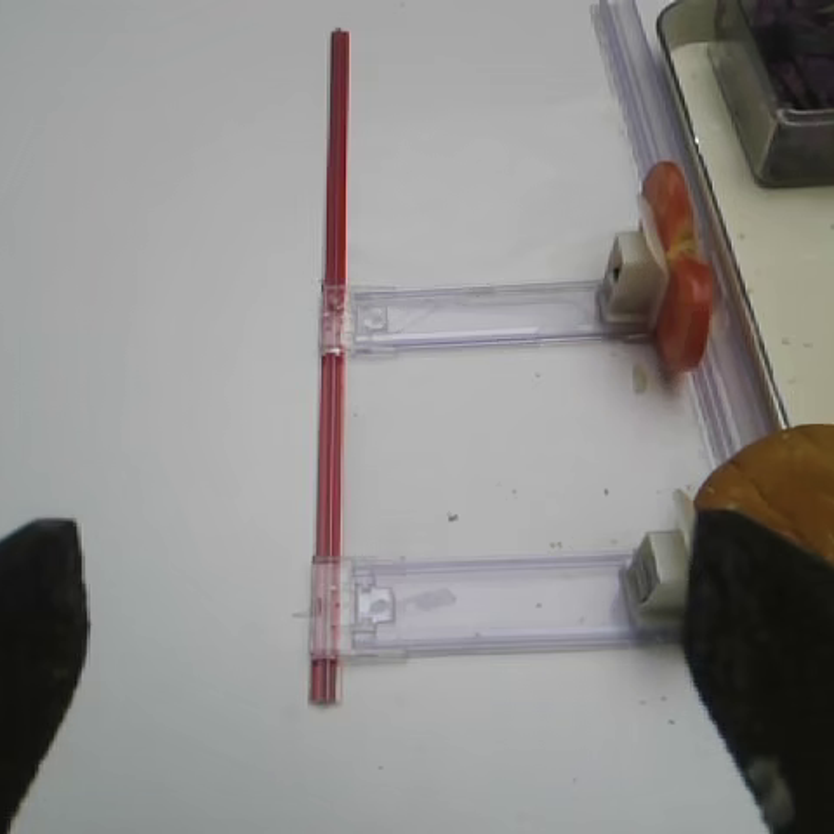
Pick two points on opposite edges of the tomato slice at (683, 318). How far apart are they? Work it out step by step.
Physical span ≈ 4.7 cm
Opposite edges: (675, 373), (693, 259)
Span in pixels = √((693 - 675)² + (373 - 259)²) = 115 px
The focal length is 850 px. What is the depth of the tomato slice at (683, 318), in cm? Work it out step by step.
Distance from the camera = focal length · physical span / span in pixels = 850 · 4.7 / 115 = 34.7 cm
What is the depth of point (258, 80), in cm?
51.2
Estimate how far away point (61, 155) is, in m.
0.485
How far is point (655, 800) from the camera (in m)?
0.290
